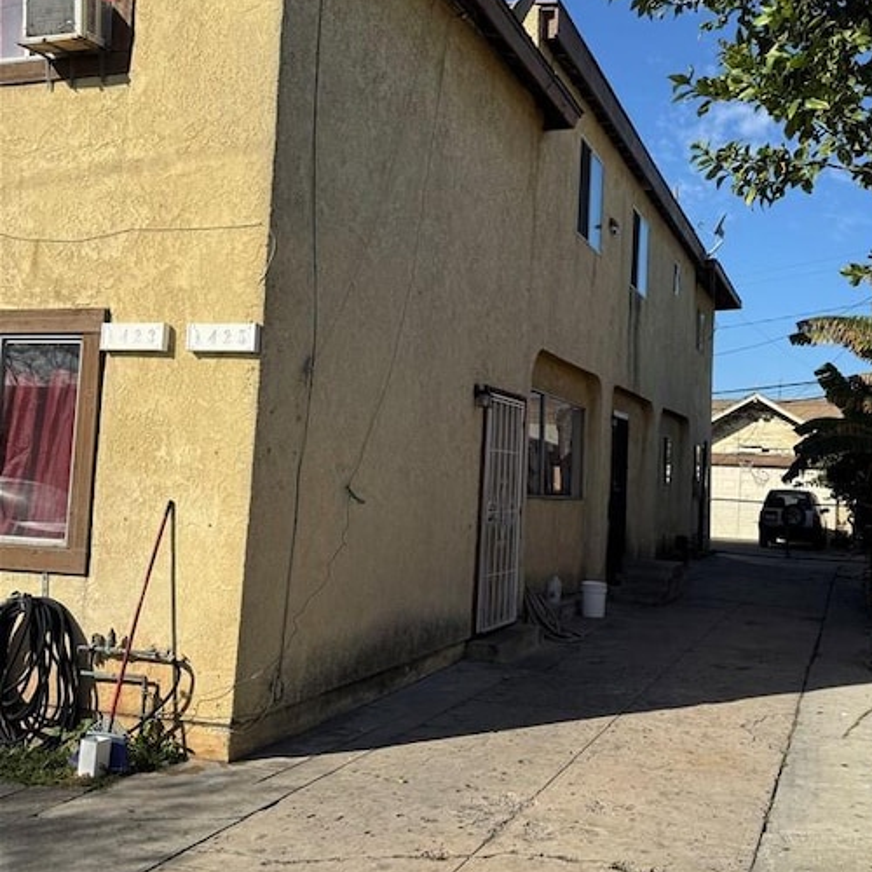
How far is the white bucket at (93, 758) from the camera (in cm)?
603.9
